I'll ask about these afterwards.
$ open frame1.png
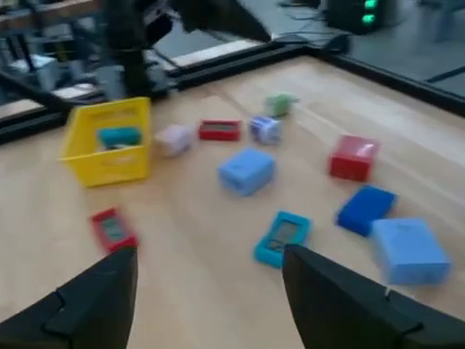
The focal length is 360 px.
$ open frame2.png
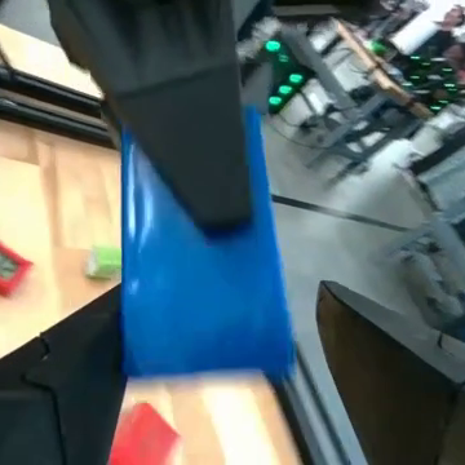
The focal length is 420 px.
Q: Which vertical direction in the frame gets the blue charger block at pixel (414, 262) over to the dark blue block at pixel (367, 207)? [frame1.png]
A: up
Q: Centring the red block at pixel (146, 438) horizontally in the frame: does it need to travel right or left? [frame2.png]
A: right
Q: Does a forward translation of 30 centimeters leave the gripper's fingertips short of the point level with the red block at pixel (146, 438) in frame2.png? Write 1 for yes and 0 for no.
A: 0
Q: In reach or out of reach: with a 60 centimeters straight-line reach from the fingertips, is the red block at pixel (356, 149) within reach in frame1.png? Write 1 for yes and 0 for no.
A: 1
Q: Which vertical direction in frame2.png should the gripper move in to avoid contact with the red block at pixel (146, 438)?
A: up
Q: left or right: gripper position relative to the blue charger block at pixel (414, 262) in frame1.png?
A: left
